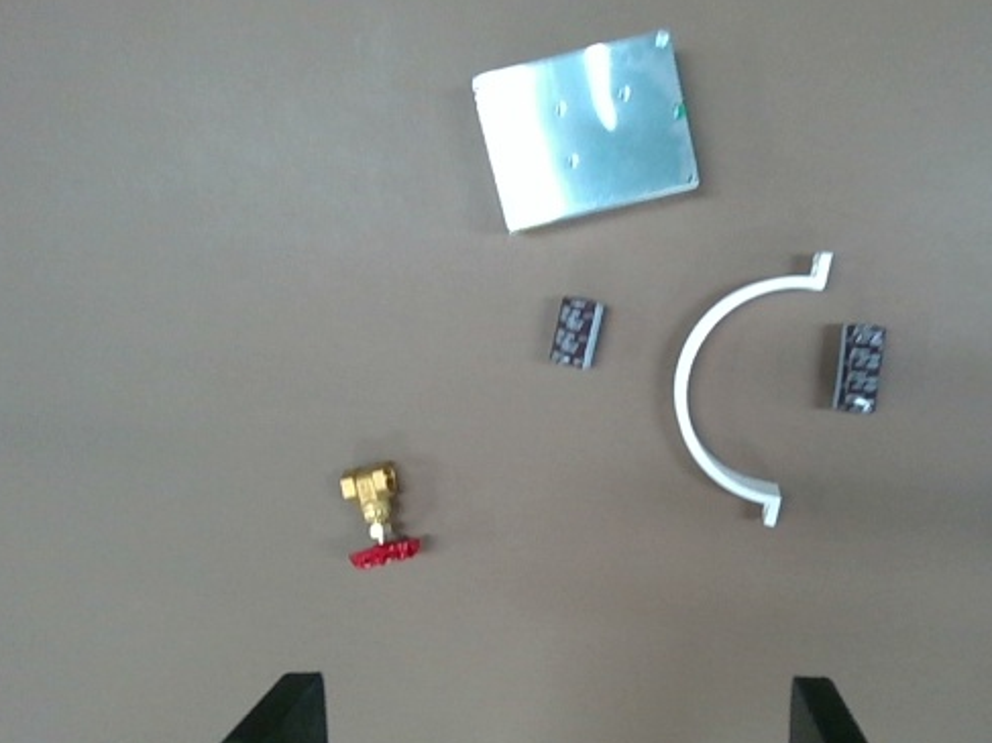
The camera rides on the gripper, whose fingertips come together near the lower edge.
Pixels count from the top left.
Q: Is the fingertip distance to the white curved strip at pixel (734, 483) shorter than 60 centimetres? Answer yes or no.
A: Yes
